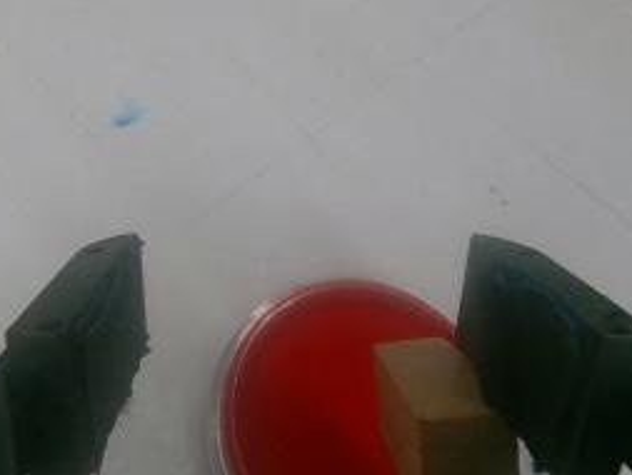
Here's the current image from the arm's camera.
Input: Distance from the spot at pixel (206, 376) to the spot at pixel (483, 221)? (in mm) Reply in plain English.
Output: The actual distance between the spot at pixel (483, 221) and the spot at pixel (206, 376) is close to 116 mm.
Input: For this image, determine the depth of the spot at pixel (218, 421). (in mm) Reply in plain English.
Output: The depth of the spot at pixel (218, 421) is 131 mm.
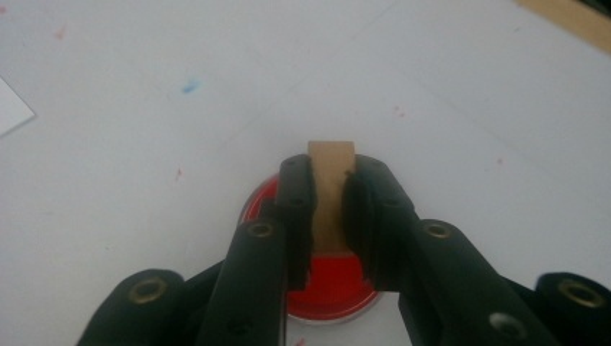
Input: Distance from the spot at pixel (543, 110) to the spot at pixel (150, 253)? (in mm) Reply in plain English.
Output: The actual distance between the spot at pixel (150, 253) and the spot at pixel (543, 110) is close to 279 mm.
Input: For this image, determine the depth of the spot at pixel (301, 264). (in mm) Reply in plain English.
Output: The depth of the spot at pixel (301, 264) is 77 mm.
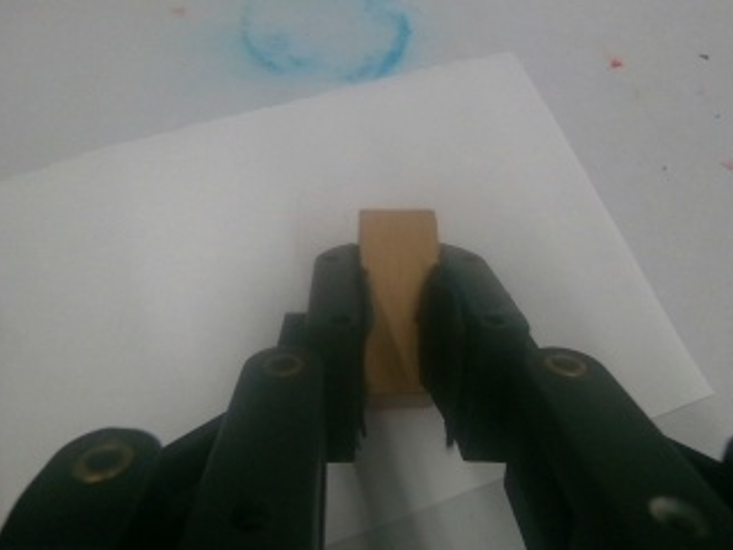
Input: Distance from the spot at pixel (450, 186) to the spot at pixel (713, 443)? (in mm) Reply in plain English.
Output: The actual distance between the spot at pixel (713, 443) and the spot at pixel (450, 186) is close to 82 mm.
Input: For this image, determine the depth of the spot at pixel (450, 186). (in mm) Reply in plain English.
Output: The depth of the spot at pixel (450, 186) is 127 mm.
